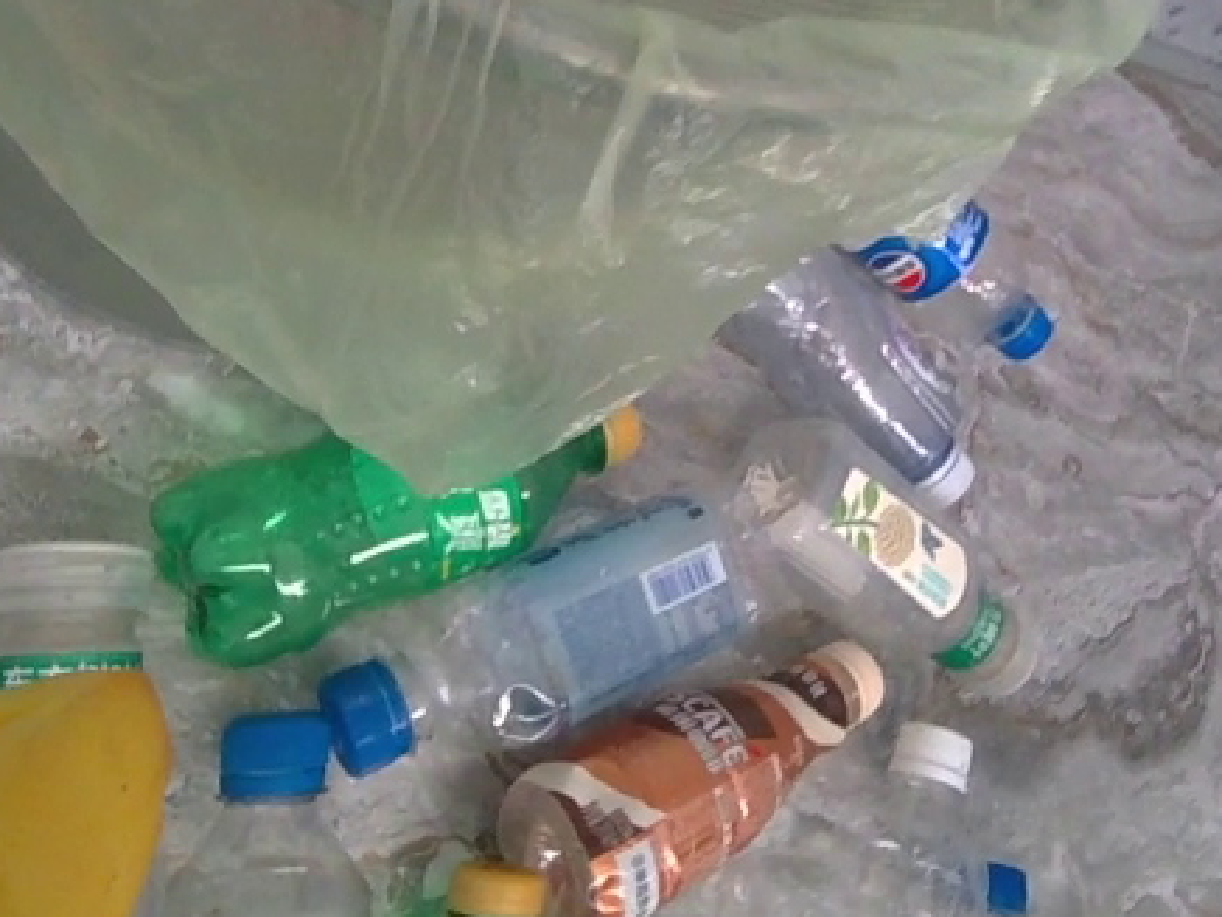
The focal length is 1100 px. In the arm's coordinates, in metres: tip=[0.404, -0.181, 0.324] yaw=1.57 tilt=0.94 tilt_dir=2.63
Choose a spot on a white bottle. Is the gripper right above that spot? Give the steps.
White bottle: pixel (60, 607)
Going straight down, the gripper lands at: (161, 706)
Error right in the picture ≈ -0.035 m
Error up in the picture ≈ 0.025 m
Picture right, in the arm's axes = (cos(yaw), sin(yaw)) = (cos(1.57), sin(1.57)) = (0.001, 1.000)
Picture up, in the arm's axes = (-sin(yaw), cos(yaw)) = (-1.000, 0.001)
Move = error right · picture right + error up · picture up = -0.035 · (0.001, 1.000) + 0.025 · (-1.000, 0.001) = (-0.025, -0.035) m
Target = tip + move = (0.404, -0.181) + (-0.025, -0.035) = (0.379, -0.216) m
Distance to move = √((-0.025)² + (-0.035)²) = 0.043 m
Lined up (within 0.02 m)? 0.043 ≥ 0.02, so no
